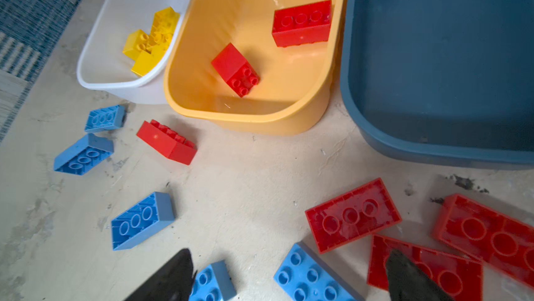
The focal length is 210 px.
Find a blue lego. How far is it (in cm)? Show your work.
Location: (92, 148)
Opposite edges: (74, 143), (91, 168)
Span in pixels = sqrt((91 - 74)^2 + (168 - 143)^2) = 30 px
True span: about 4.0 cm
Depth = focal length * true span / span in pixels = 210 * 4.0 / 30 = 28.0 cm
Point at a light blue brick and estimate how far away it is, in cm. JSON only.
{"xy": [104, 119], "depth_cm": 31.1}
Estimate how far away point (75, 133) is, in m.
0.343
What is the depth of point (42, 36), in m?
0.489
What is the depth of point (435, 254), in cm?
14.5
